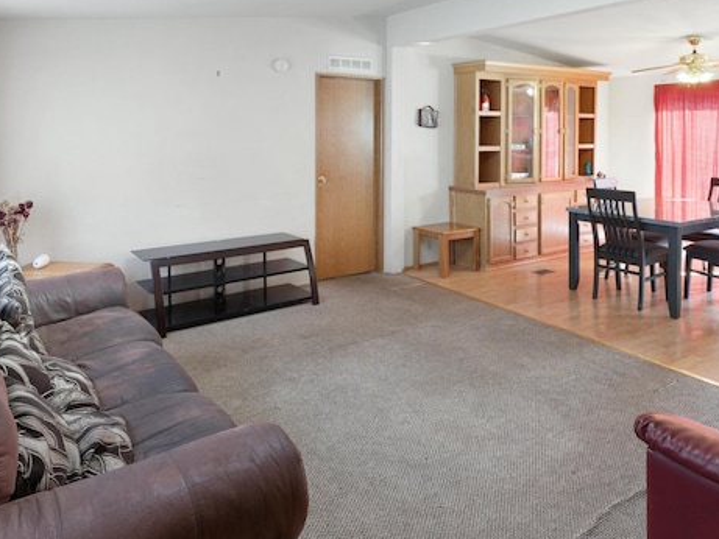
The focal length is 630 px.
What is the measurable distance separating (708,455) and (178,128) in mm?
4192

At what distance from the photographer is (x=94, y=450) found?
1658 mm

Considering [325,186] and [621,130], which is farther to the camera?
[621,130]

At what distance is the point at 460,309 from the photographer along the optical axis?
193 inches

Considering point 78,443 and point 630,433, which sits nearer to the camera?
point 78,443

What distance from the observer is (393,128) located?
590 centimetres

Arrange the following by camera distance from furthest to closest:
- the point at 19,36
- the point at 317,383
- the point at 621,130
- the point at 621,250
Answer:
the point at 621,130, the point at 621,250, the point at 19,36, the point at 317,383

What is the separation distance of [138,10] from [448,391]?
10.3 feet

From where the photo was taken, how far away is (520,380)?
346 centimetres

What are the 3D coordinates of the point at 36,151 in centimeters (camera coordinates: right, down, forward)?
(-224, -82, 424)

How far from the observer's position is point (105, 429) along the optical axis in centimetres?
176

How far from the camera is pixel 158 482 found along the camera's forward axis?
1.34 metres

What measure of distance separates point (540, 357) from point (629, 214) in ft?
5.92

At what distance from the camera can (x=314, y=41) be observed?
17.6 ft

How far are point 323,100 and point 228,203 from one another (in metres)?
1.31

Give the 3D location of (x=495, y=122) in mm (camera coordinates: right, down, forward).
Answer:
(1375, -1502, 6442)

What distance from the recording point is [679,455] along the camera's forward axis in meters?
1.59

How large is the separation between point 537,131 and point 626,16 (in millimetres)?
1739

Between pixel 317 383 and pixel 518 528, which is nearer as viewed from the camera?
pixel 518 528

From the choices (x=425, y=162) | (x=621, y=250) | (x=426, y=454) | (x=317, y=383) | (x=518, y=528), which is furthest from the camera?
(x=425, y=162)

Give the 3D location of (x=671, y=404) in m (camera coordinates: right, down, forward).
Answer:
(1.53, 0.66, 3.17)

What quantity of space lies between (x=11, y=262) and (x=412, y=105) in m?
4.27

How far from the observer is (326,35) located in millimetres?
5437
